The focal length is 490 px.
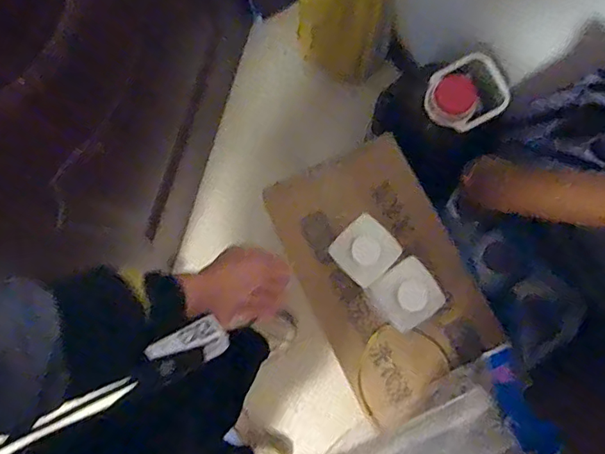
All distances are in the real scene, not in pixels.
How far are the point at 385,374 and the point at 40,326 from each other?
0.614 m

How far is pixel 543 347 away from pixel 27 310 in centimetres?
86.3

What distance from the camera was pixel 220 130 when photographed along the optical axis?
1.296m

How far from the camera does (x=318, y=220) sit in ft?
2.807

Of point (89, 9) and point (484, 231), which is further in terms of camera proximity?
point (484, 231)

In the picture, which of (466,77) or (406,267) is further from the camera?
(466,77)

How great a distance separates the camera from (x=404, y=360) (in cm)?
84.5

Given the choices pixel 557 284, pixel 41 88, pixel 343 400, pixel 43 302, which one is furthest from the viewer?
pixel 343 400

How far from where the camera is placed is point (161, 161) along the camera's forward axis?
1.070m

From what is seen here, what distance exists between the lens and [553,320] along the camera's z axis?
921 millimetres

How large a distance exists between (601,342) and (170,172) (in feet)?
2.962

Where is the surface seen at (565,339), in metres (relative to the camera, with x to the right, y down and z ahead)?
(0.469, 0.197, 0.902)

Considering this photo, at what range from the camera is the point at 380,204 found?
0.868 meters

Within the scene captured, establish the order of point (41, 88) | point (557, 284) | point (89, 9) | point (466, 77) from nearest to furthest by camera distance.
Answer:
point (41, 88), point (89, 9), point (466, 77), point (557, 284)

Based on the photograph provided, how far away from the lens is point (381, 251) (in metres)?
0.646

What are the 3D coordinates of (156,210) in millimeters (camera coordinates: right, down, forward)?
(-322, -40, 1082)

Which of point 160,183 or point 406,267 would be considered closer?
point 406,267

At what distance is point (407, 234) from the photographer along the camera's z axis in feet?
2.823

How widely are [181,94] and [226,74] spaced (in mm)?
249

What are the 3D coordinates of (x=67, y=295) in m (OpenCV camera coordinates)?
(-0.294, 0.084, 0.624)

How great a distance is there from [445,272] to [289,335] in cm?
47.9

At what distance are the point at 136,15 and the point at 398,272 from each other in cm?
67.3

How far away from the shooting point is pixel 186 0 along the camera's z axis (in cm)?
98.2
